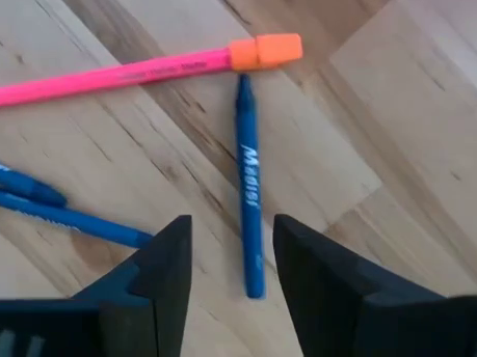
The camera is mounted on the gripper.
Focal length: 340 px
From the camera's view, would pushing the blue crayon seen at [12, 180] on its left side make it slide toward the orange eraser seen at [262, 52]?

yes

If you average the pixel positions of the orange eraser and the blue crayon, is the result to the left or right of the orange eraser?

left

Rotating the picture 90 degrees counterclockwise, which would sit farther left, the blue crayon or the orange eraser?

the orange eraser

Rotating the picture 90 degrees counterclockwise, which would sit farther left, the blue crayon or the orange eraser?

the orange eraser

